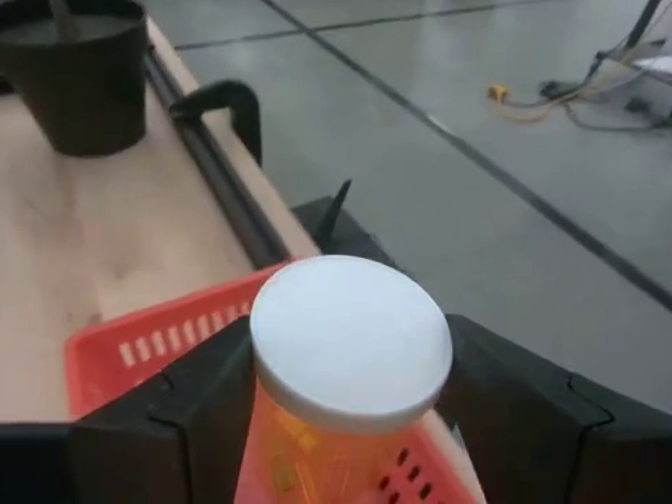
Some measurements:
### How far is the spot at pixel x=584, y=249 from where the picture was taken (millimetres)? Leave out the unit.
1627

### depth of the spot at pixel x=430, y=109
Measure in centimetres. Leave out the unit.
230.4

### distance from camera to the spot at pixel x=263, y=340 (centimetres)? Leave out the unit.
9.4

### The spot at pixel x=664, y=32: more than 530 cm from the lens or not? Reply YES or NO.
NO.

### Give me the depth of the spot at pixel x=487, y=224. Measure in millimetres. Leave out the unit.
1681

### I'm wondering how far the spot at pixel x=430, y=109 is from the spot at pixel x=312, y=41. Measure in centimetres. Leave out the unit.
101.5

